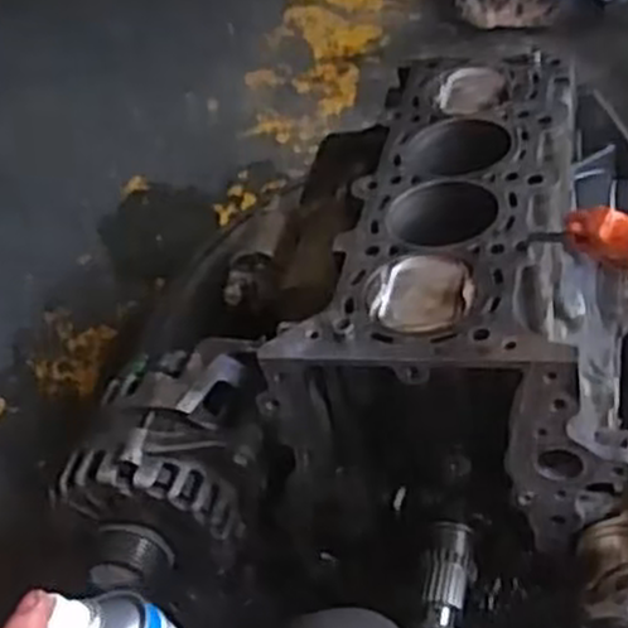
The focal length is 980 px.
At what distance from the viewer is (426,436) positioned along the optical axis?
2.038 feet

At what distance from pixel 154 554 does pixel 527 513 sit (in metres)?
0.248

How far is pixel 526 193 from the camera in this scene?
26.16 inches

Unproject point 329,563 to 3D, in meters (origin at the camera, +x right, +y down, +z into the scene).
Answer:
(0.012, 0.192, 0.742)

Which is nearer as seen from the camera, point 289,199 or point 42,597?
point 42,597

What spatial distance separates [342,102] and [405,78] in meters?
0.518

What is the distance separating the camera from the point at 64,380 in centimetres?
108.0

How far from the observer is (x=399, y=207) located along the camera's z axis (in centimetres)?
67.9

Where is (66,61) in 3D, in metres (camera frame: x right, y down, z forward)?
(-0.324, -0.329, 1.431)

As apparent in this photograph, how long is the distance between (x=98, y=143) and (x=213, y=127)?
0.473ft

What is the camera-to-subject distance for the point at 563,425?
569mm

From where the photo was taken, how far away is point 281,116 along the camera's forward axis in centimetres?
132.4

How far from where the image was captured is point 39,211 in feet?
4.108

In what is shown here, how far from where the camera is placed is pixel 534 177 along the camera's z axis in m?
0.676

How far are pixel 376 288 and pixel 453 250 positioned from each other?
0.058 meters

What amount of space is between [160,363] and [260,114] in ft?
2.289

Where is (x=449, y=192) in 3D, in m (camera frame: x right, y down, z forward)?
(0.094, -0.081, 0.678)

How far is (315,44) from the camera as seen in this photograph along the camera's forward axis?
1425mm

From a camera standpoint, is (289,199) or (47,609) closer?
(47,609)

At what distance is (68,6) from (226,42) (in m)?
0.242
